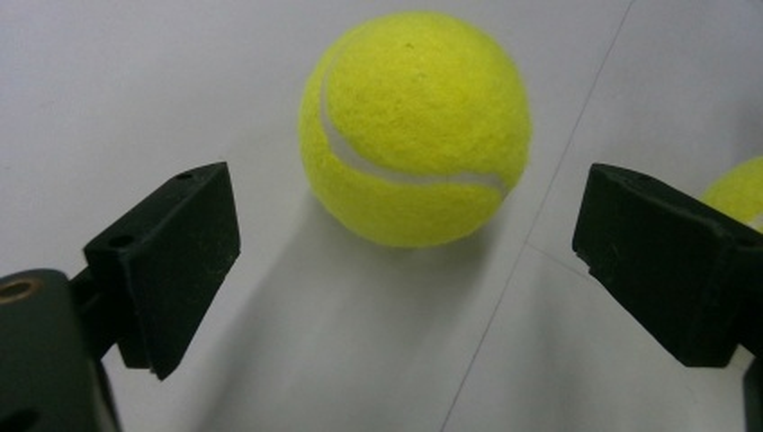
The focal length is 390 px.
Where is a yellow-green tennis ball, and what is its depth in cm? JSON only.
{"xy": [414, 112], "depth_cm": 8.5}
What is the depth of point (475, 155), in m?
0.09
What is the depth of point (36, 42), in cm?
15.3
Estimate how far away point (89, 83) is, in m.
0.15
